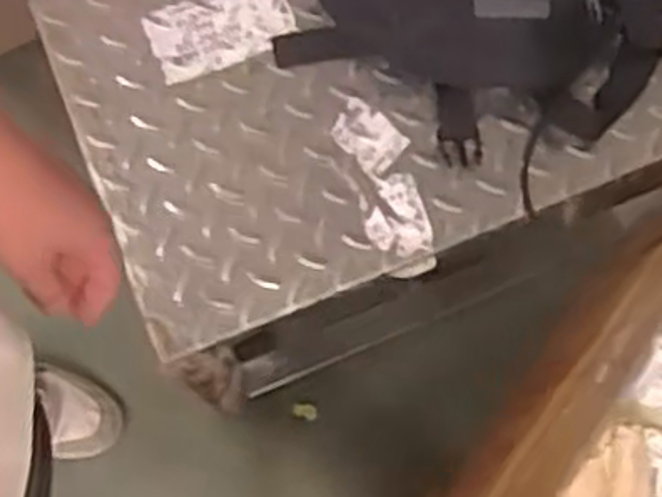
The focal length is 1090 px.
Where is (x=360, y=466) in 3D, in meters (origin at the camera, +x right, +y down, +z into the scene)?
(0.035, 0.261, 1.338)

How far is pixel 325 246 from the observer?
0.91 metres

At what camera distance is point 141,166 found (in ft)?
3.02

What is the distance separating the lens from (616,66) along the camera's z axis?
0.94 m

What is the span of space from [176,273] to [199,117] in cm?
13.3

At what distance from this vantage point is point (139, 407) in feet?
4.35

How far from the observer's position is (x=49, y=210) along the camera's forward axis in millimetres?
580

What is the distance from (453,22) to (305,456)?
2.102ft

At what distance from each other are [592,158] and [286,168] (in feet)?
0.86

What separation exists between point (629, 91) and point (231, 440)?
656mm

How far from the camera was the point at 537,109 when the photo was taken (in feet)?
3.10

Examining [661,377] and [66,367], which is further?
[66,367]

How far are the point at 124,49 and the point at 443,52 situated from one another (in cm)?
27.6

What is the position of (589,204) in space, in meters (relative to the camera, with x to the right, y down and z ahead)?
(0.308, -0.052, 1.300)

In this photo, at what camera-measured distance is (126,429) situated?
131.7 centimetres

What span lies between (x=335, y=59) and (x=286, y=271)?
0.19 metres

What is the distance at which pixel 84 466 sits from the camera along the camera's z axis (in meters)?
1.31

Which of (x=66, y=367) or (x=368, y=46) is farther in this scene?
(x=66, y=367)

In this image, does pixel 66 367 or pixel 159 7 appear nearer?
pixel 159 7

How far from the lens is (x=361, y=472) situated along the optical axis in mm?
1337

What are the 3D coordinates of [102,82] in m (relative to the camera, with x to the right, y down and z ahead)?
(-0.196, -0.143, 0.937)
